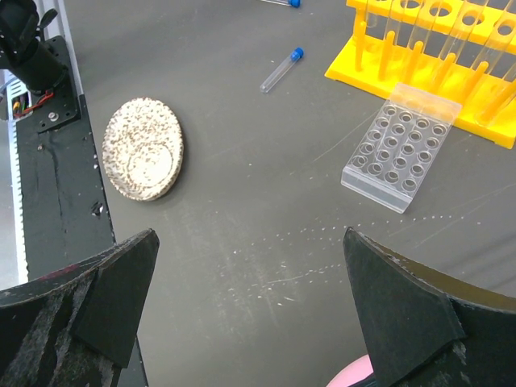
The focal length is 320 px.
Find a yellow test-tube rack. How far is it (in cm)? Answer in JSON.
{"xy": [369, 64], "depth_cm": 41.0}
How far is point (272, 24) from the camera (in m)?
0.486
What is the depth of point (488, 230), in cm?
32.3
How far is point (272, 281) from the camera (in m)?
0.341
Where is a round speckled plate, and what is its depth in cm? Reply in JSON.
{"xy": [142, 147], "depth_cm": 43.2}
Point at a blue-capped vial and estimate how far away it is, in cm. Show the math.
Pixel: (296, 56)
Edge pixels: (261, 90), (302, 49)
Apparent span = sqrt((302 - 261)**2 + (90 - 49)**2) = 58 px
Actual span ~ 8.5 cm
Distance = focal length * actual span / apparent span = 320 * 8.5 / 58 = 46.9 cm
